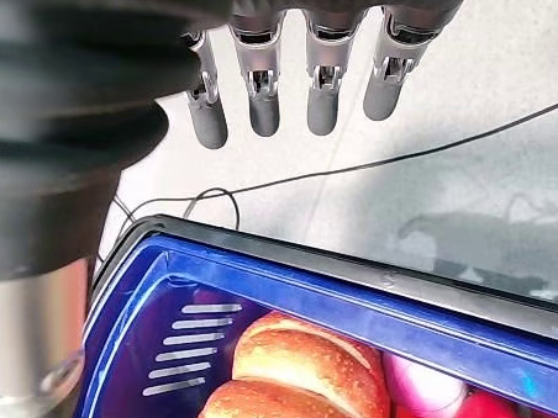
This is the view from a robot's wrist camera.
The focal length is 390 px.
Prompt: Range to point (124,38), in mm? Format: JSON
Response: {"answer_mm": 49}

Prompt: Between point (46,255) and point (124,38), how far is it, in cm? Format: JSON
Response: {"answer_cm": 4}

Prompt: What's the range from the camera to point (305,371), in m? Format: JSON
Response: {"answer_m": 0.23}

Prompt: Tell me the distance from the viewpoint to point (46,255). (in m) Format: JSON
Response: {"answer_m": 0.07}

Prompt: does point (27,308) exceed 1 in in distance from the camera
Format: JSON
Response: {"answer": true}

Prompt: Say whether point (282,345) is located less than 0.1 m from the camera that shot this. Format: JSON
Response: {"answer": false}

